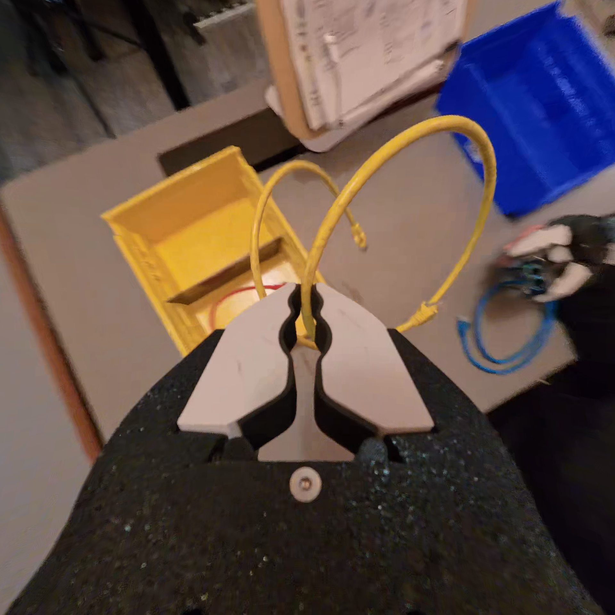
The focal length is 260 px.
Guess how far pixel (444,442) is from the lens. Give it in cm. Approximately 6.0 centimetres.
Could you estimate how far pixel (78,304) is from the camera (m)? The camera is 0.442 metres from pixel (78,304).
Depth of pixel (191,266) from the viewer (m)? Its depth is about 0.459 metres.
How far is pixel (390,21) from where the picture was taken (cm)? It's 34.1 centimetres away.
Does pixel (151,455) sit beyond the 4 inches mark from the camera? No.
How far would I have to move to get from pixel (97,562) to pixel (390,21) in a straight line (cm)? I'd say 53.4 centimetres.
